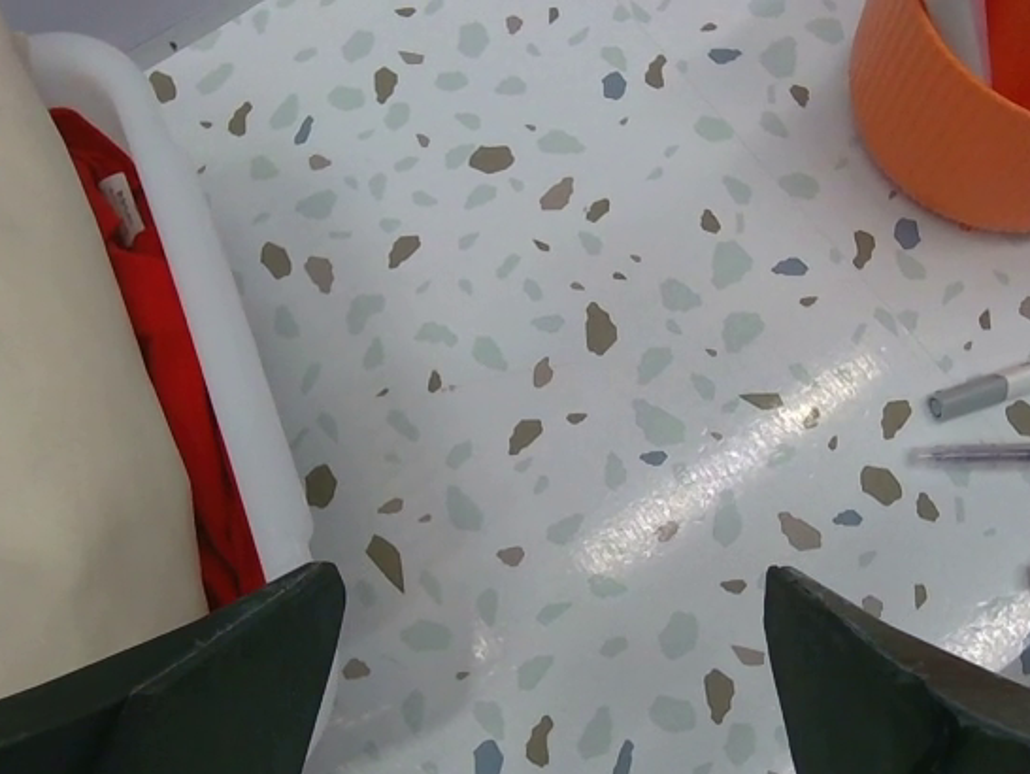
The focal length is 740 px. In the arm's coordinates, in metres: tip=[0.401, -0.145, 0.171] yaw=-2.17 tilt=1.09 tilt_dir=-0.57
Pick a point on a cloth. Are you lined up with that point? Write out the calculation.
Cloth: pixel (229, 557)
Where the gripper would land, going straight down: (592, 614)
Error right in the image: about -0.117 m
Error up in the image: about 0.015 m
Image right, in the arm's axes = (cos(yaw), sin(yaw)) = (cos(-2.17), sin(-2.17)) = (-0.564, -0.826)
Image up, in the arm's axes = (-sin(yaw), cos(yaw)) = (0.826, -0.564)
Move = error right * image right + error up * image up = -0.117 * (-0.564, -0.826) + 0.015 * (0.826, -0.564) = (0.078, 0.088) m
Target = tip + move = (0.401, -0.145) + (0.078, 0.088) = (0.479, -0.057) m
Length of the move = sqrt(0.078^2 + 0.088^2) = 0.118 m
Lined up (within 0.02 m)? 0.118 >= 0.02, so no
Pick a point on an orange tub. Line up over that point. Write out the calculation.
Orange tub: pixel (991, 165)
Where the gripper would land, going straight down: (592, 614)
Error right in the image: about 0.161 m
Error up in the image: about 0.169 m
Image right, in the arm's axes = (cos(yaw), sin(yaw)) = (cos(-2.17), sin(-2.17)) = (-0.564, -0.826)
Image up, in the arm's axes = (-sin(yaw), cos(yaw)) = (0.826, -0.564)
Move = error right * image right + error up * image up = 0.161 * (-0.564, -0.826) + 0.169 * (0.826, -0.564) = (0.049, -0.228) m
Target = tip + move = (0.401, -0.145) + (0.049, -0.228) = (0.450, -0.373) m
Length of the move = sqrt(0.049^2 + (-0.228)^2) = 0.233 m
Lined up to begin with (within 0.02 m)? 0.233 >= 0.02, so no
